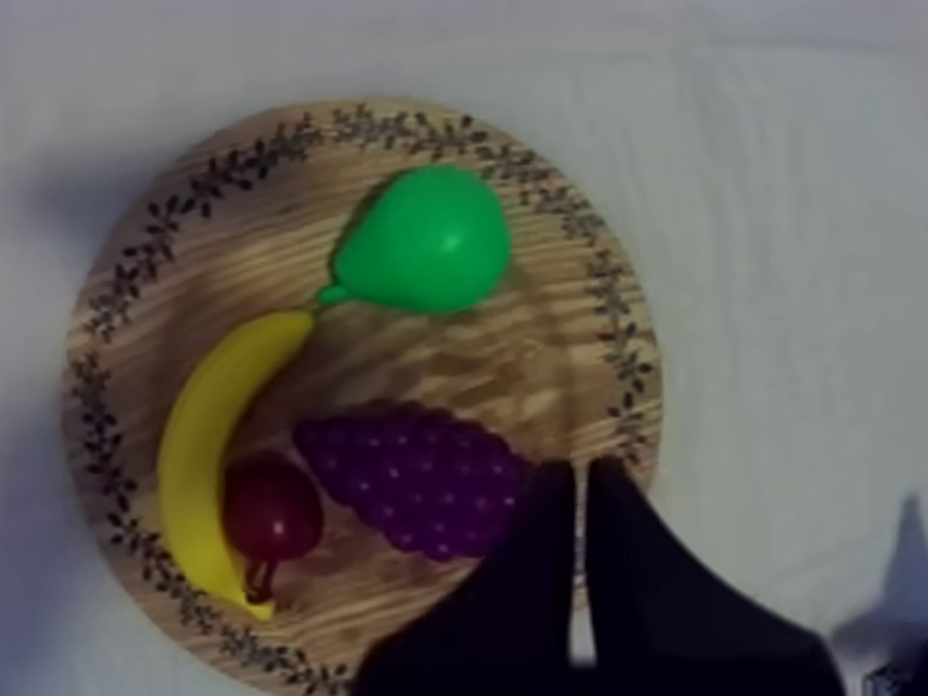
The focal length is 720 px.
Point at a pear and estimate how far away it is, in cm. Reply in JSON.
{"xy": [425, 243], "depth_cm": 32.7}
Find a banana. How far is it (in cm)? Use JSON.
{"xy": [206, 441], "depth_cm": 30.9}
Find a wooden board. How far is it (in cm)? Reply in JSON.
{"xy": [551, 354], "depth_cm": 40.9}
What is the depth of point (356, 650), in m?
0.368
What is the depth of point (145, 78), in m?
0.320
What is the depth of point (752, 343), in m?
0.461
